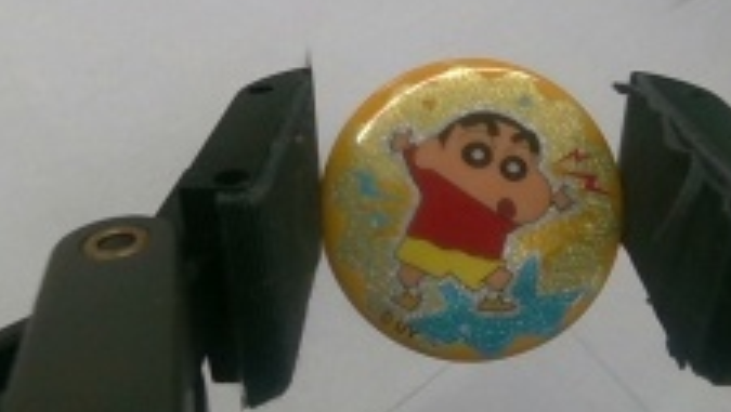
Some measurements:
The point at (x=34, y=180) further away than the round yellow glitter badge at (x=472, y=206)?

Yes.

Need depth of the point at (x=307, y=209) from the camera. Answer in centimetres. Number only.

9.6

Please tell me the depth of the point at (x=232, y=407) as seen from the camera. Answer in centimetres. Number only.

17.8

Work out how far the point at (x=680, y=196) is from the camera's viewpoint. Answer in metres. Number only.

0.084

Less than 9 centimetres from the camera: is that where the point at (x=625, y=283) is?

No.

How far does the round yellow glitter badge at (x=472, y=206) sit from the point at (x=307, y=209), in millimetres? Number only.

22

